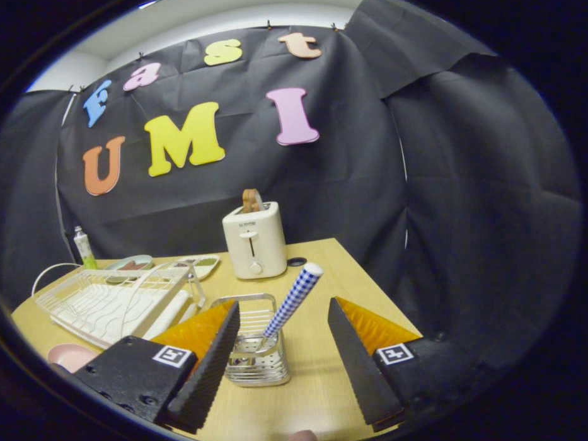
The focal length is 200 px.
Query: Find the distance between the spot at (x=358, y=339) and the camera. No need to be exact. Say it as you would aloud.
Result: Eight centimetres.
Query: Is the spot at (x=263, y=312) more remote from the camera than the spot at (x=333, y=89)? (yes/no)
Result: No.
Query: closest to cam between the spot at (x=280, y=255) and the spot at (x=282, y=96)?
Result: The spot at (x=280, y=255).
